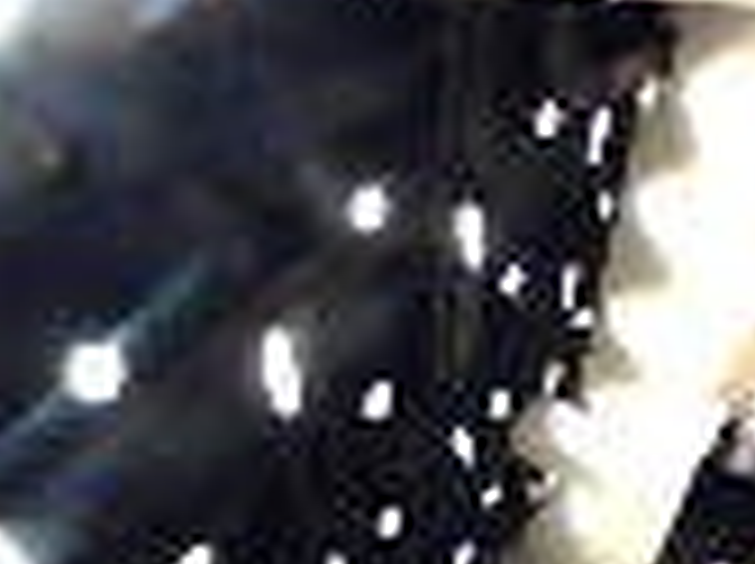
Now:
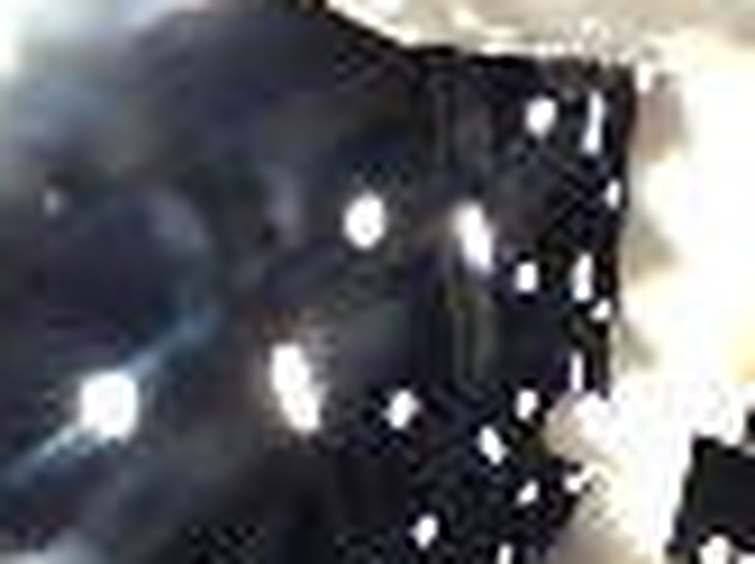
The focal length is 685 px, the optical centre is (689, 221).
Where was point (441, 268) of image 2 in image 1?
[435, 267]
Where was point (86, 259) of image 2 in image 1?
[82, 224]
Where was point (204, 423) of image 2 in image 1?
[194, 404]
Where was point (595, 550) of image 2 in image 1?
[552, 557]
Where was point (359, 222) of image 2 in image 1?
[356, 212]
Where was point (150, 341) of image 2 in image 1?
[136, 313]
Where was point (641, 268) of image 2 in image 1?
[628, 282]
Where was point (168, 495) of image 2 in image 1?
[149, 475]
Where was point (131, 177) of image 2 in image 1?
[136, 145]
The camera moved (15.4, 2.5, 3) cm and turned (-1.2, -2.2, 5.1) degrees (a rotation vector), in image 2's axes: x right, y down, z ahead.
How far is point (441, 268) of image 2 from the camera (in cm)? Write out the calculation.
Match in image 1: (435, 267)
Lens distortion: too large to triangulate
Depth ≈ 486.7 cm
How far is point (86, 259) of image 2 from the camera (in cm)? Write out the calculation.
Match in image 1: (82, 224)
Lens distortion: too large to triangulate
Depth ≈ 243.6 cm
